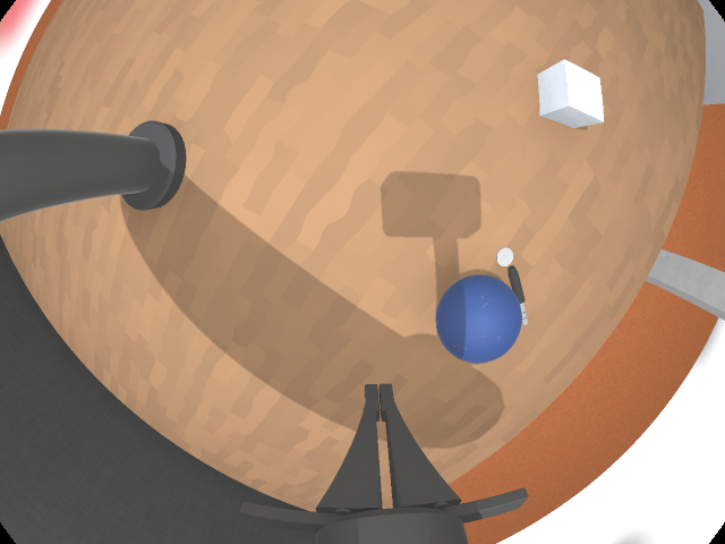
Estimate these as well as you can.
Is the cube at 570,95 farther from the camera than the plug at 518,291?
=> nope
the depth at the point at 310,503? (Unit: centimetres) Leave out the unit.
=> 36.5
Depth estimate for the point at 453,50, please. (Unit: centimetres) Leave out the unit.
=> 18.2
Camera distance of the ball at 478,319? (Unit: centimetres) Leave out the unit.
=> 18.1
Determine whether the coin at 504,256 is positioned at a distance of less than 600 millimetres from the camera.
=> yep
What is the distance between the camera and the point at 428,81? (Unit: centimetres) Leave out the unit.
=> 19.3
